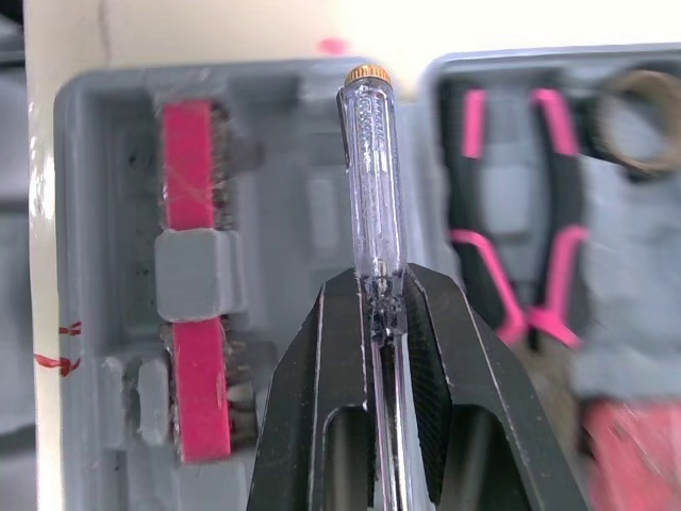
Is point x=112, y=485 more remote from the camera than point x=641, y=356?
no

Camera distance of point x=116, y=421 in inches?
approximately 5.4 inches

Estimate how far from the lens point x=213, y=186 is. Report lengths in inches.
approximately 5.5 inches

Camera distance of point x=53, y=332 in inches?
approximately 5.8 inches

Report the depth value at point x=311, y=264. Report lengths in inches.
approximately 5.9 inches

